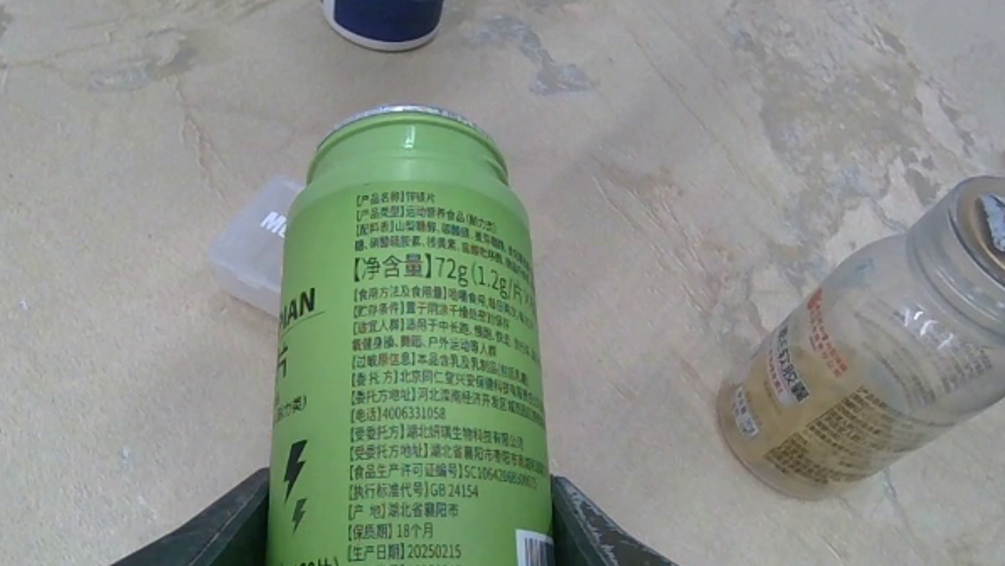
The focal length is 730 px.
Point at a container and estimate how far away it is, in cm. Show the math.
Pixel: (911, 341)
Edge pixels: (854, 252), (964, 420)
Size in pixels = √((964 - 854)² + (420 - 252)²) = 201 px
Real size ≈ 4.9 cm
Distance = focal length × real size / size in pixels = 730 × 4.9 / 201 = 17.8 cm
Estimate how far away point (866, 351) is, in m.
0.178
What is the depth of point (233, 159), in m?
0.253
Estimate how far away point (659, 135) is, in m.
0.305
